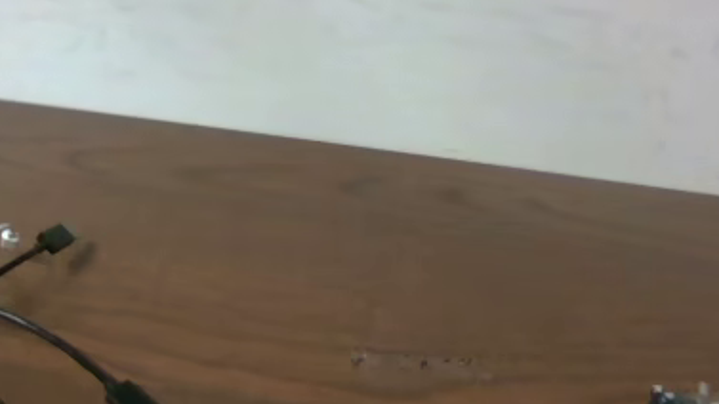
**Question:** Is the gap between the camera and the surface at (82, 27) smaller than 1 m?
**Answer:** yep

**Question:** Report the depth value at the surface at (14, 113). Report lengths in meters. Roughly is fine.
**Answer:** Looks like 0.59 m.

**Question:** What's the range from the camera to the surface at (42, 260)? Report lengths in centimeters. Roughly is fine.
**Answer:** Depth: 39 cm.

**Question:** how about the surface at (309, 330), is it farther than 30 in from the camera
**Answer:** nope

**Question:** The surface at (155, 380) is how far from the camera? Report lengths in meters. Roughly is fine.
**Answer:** The depth is 0.32 m.

